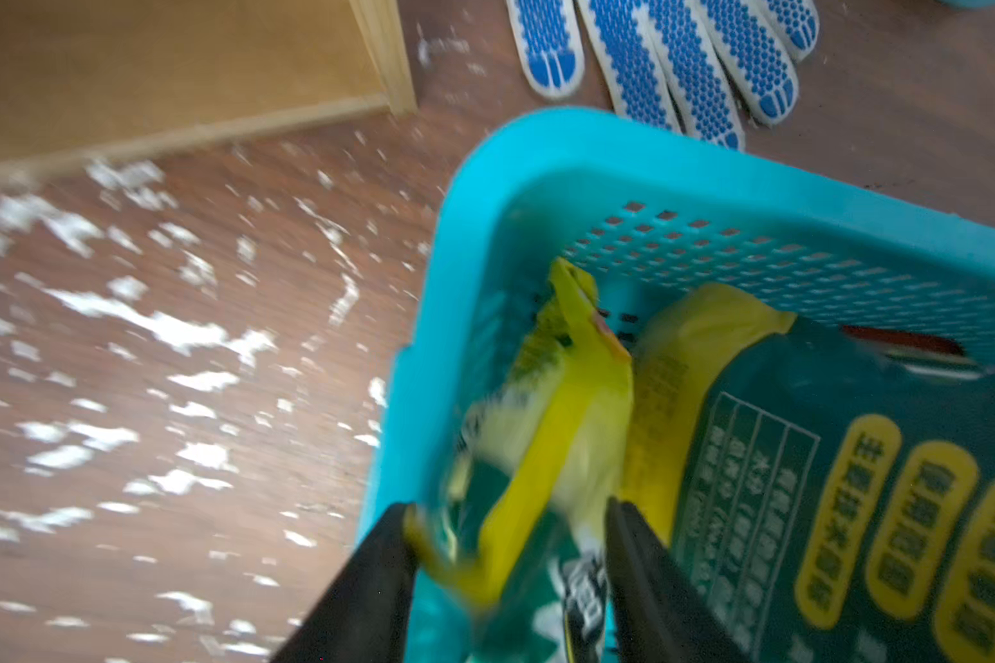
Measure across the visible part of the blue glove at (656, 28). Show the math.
True span ≈ 15.8 cm
Edges: (513, 28), (818, 28)
Span in the image = 818 − 513 = 305 px
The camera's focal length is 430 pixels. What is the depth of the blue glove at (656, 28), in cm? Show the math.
Distance = focal length × true span ÷ span in the image = 430 × 15.8 ÷ 305 = 22.3 cm
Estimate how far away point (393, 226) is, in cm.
20.0
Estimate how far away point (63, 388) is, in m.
0.183
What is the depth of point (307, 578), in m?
0.204
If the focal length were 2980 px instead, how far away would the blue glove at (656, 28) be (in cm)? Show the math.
Distance = focal length × true span ÷ span in the image = 2980 × 15.8 ÷ 305 = 154.4 cm
